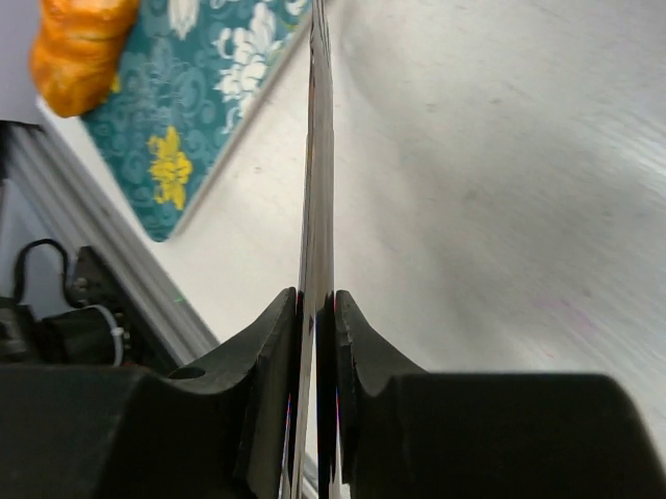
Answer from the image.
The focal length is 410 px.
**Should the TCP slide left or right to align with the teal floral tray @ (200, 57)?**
Left

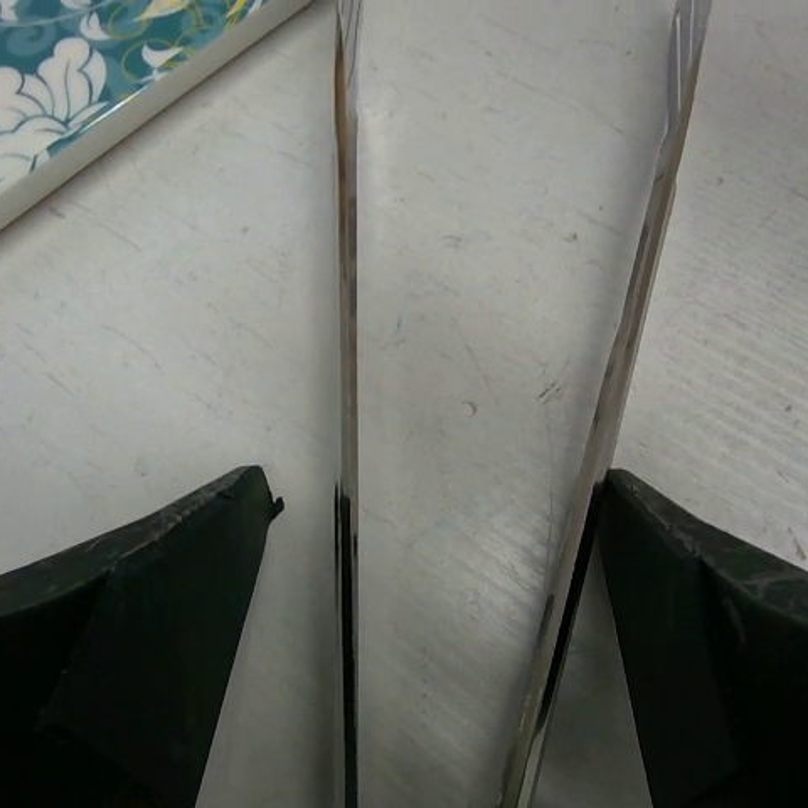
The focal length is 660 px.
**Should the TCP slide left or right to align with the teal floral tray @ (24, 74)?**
Left

